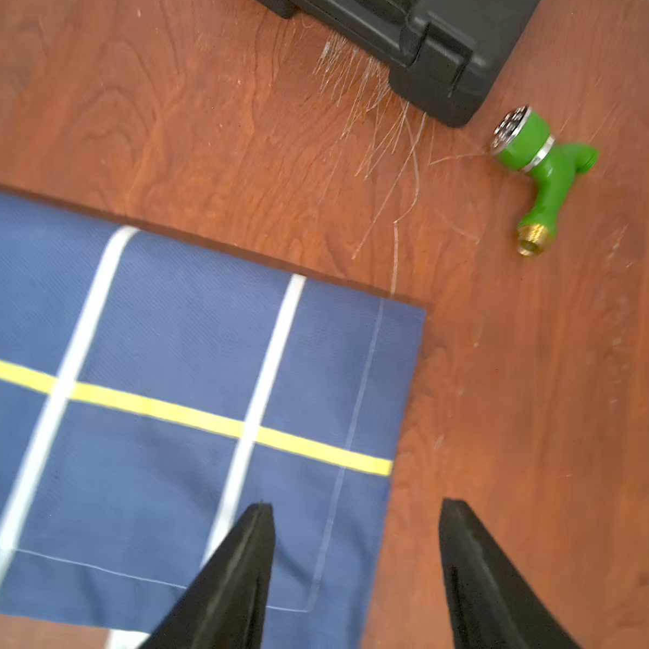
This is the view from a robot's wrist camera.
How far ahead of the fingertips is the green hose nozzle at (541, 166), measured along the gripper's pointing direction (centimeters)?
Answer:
24.8 cm.
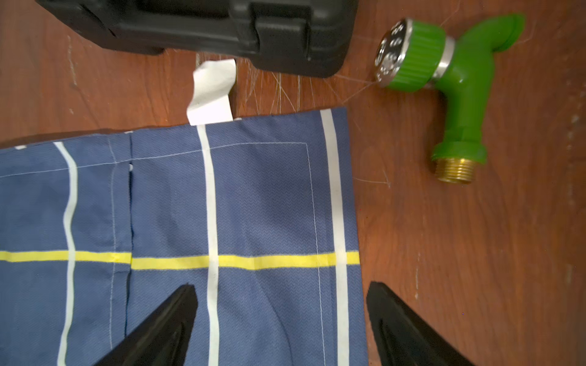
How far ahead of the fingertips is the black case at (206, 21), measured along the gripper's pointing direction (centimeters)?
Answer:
11.5 cm.
